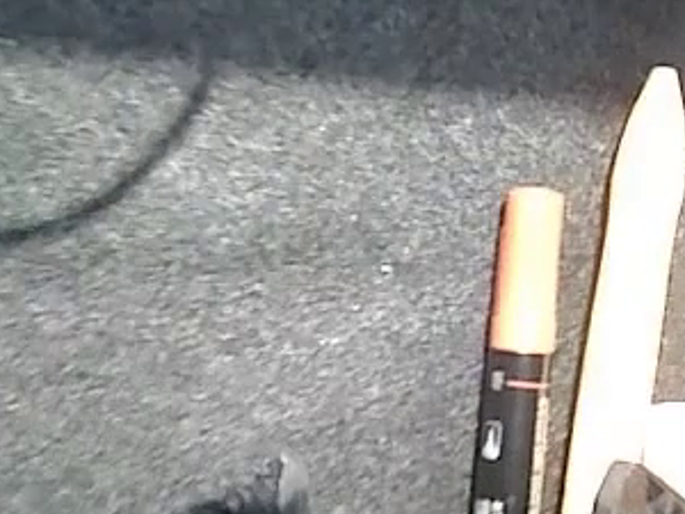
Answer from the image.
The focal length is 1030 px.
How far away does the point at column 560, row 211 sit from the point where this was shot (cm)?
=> 16.8 cm.
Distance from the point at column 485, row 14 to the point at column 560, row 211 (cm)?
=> It's about 3.5 cm.
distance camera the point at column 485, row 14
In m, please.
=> About 0.173 m from the camera.
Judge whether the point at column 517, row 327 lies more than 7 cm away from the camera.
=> Yes.
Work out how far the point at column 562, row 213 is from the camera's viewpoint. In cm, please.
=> 17.0 cm, roughly.
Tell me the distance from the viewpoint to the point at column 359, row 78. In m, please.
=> Estimated at 0.172 m.
